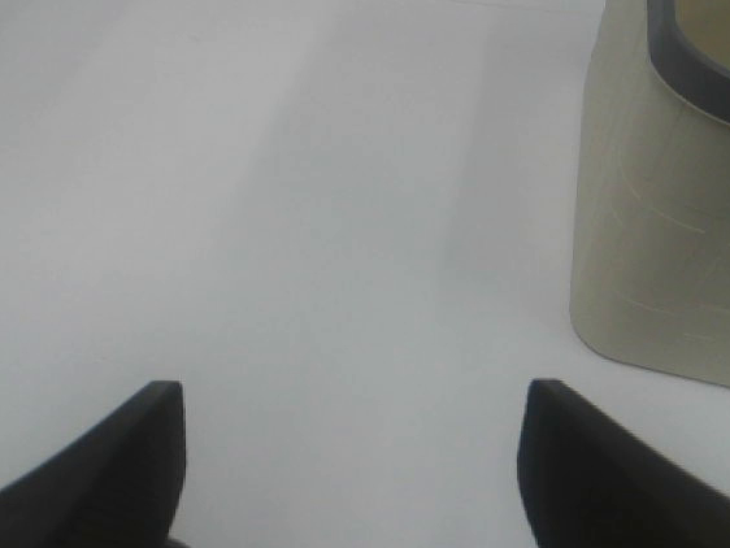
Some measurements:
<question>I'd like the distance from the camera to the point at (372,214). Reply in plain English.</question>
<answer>The scene depth at the point at (372,214) is 46.6 cm.</answer>
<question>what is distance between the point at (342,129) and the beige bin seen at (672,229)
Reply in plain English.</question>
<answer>The estimated distance from the beige bin seen at (672,229) to the point at (342,129) is 27.9 cm.</answer>
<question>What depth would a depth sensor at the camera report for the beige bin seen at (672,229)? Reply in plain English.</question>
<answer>The camera is separated from the beige bin seen at (672,229) by 31.4 cm.</answer>
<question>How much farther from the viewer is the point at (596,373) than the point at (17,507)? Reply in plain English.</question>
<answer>The depth gap between the point at (17,507) and the farther point at (596,373) is 32.0 cm.</answer>
